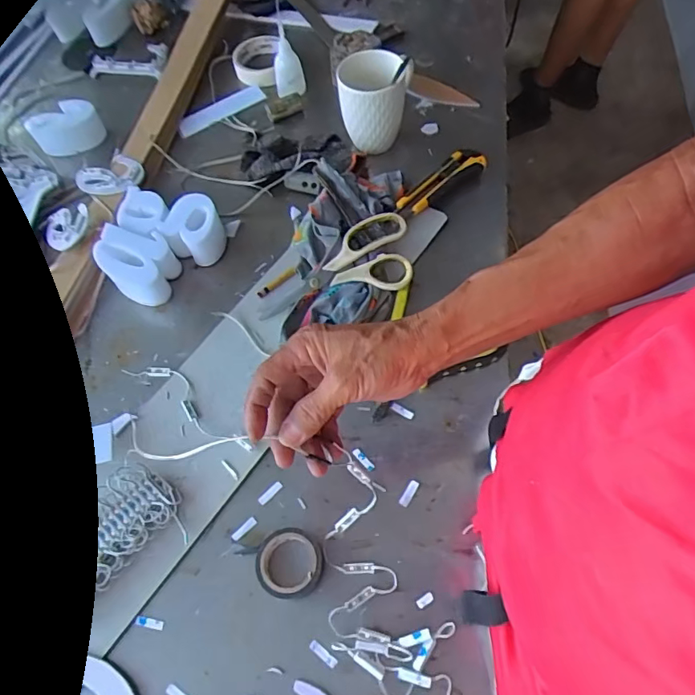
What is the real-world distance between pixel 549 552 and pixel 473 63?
746mm

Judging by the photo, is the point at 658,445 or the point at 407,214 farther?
the point at 407,214

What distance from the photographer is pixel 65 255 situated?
629mm

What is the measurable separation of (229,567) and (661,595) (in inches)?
13.82

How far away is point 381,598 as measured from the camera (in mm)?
437

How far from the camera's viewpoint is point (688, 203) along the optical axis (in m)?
0.342

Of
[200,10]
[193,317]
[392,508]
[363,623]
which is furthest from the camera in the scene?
[200,10]

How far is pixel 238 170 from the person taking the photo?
69.6cm

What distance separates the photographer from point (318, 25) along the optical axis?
0.839m

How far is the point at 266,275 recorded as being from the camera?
609 mm

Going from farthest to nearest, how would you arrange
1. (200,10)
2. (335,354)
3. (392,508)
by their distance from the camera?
(200,10) → (392,508) → (335,354)

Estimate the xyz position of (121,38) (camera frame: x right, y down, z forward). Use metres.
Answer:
(-0.372, -0.508, 0.856)

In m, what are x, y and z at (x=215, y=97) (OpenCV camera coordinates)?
(-0.191, -0.361, 0.751)

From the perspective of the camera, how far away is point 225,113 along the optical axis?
0.740 metres

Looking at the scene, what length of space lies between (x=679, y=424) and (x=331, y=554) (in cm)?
31.1

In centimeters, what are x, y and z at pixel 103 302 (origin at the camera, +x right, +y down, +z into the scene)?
(-28.8, -5.3, 61.5)

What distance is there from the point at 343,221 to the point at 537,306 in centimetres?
29.1

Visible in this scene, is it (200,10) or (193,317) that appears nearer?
(193,317)

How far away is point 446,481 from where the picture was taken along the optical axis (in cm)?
48.4

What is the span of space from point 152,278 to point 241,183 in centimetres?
19.1

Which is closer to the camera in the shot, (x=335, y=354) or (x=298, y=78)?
(x=335, y=354)

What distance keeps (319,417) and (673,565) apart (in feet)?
0.727

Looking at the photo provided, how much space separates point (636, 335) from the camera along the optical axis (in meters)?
0.297
